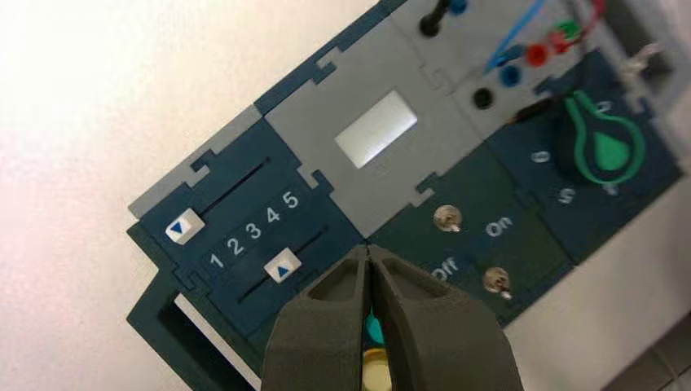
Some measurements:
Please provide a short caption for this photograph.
Gripper above a modular control panel
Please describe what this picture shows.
A robot gripper is positioned over a modular control panel with sliders, toggle switches, a green knob and coloured sockets with cables, resting on a pale surface.
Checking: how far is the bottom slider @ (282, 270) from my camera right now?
The picture puts the bottom slider @ (282, 270) at a depth of 0.217 m.
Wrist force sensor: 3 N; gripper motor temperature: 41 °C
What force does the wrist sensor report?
The wrist sensor reports a force of 3 N.
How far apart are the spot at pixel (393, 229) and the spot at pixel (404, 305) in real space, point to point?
The direct distance between the spot at pixel (393, 229) and the spot at pixel (404, 305) works out to 0.140 m.
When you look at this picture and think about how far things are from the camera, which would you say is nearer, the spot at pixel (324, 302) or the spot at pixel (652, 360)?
Between the spot at pixel (324, 302) and the spot at pixel (652, 360), the one closer to the camera is the spot at pixel (324, 302).
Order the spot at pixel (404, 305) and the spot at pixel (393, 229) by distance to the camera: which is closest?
In the depth comparison of the spot at pixel (404, 305) and the spot at pixel (393, 229), the closer one is the spot at pixel (404, 305).
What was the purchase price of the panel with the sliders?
The photo cannot show its price.
